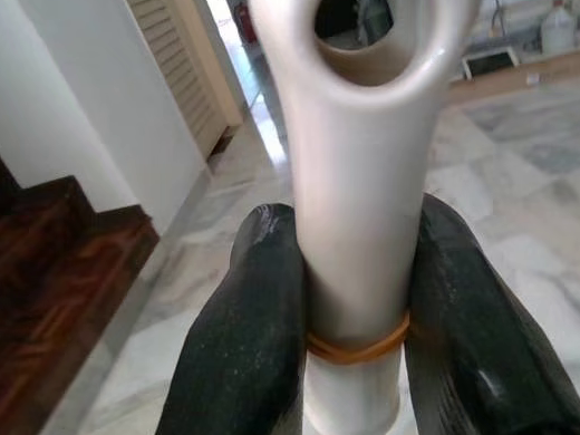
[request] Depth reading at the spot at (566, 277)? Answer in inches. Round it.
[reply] Approximately 41 in
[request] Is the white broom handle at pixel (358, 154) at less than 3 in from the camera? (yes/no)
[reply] Yes
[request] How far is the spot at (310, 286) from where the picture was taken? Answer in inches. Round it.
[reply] Approximately 3 in
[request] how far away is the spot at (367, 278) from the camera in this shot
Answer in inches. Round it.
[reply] Approximately 3 in
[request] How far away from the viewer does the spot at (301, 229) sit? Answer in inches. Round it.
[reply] Approximately 3 in
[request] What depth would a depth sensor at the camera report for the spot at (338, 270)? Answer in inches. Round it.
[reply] Approximately 3 in
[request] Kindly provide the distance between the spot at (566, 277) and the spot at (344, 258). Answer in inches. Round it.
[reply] Approximately 46 in
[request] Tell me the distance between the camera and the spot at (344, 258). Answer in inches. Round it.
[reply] Approximately 3 in
